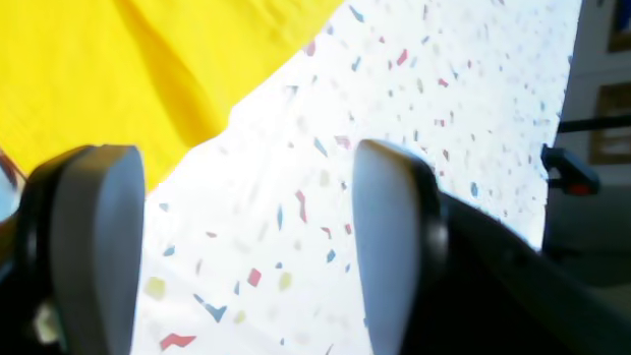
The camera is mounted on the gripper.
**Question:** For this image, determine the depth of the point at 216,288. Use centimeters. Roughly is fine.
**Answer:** around 28 cm

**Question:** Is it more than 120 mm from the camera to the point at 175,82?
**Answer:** yes

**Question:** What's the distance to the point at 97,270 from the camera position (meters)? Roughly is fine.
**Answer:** around 0.08 m

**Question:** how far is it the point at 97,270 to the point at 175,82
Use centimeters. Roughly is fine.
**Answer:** around 20 cm

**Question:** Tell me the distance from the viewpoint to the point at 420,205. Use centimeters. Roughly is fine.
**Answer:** around 9 cm

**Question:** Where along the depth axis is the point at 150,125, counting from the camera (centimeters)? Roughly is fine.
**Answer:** around 26 cm

